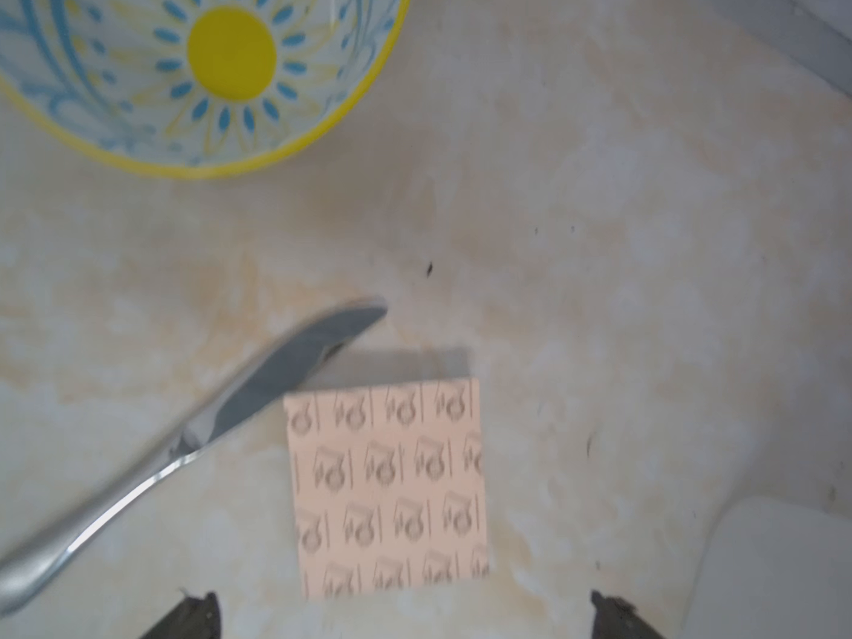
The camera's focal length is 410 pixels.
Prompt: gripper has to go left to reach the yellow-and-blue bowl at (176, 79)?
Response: Yes.

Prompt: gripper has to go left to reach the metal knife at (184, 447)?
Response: Yes.

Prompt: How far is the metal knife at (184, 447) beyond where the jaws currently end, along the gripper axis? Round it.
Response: 7cm ahead.

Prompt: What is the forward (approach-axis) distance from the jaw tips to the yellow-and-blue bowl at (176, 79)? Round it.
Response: 12cm.

